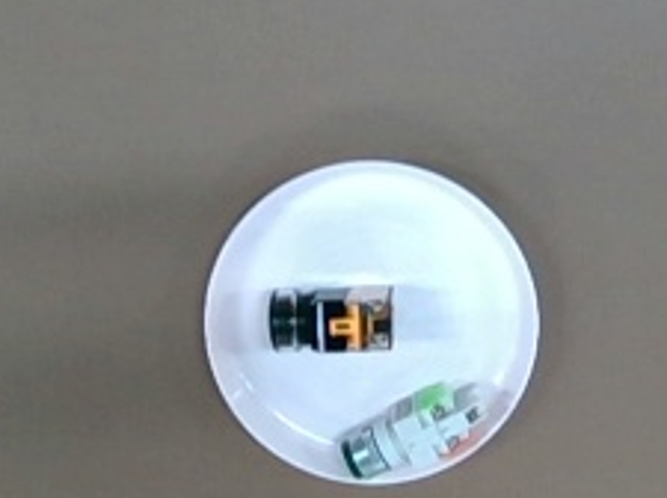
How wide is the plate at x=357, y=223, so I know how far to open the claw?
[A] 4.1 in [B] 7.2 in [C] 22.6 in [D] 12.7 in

B

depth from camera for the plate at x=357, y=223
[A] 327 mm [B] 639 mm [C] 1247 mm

B

